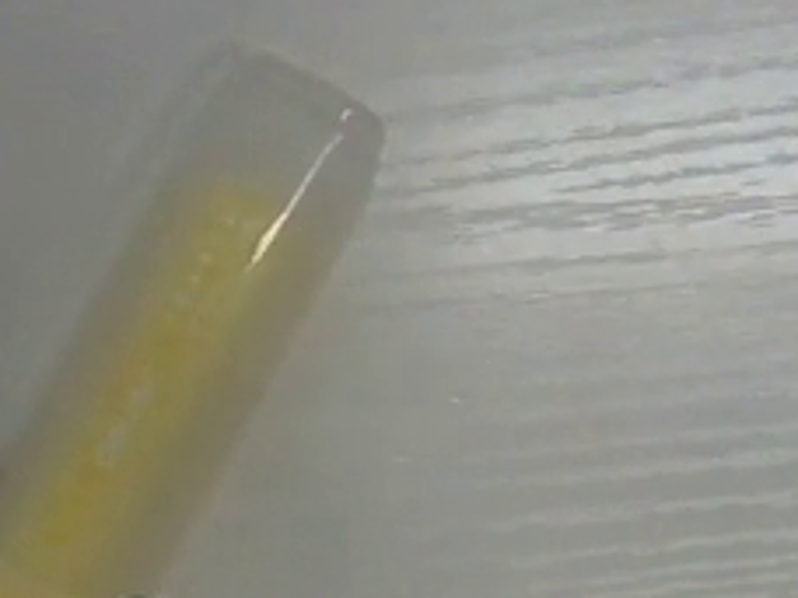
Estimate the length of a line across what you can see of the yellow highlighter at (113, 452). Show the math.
Real size: about 2.4 cm
Endpoints: (40, 414), (202, 499)
Size in the image = sqrt((202 - 40)^2 + (499 - 414)^2) = 183 px
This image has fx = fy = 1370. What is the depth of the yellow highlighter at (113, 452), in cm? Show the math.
Distance from the camera = focal length * real size / size in the image = 1370 * 2.4 / 183 = 18.0 cm
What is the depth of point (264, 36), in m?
0.184
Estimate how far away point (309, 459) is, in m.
0.183
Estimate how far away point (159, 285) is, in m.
0.171
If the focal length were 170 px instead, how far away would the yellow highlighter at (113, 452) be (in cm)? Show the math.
Distance from the camera = focal length * real size / size in the image = 170 * 2.4 / 183 = 2.2 cm
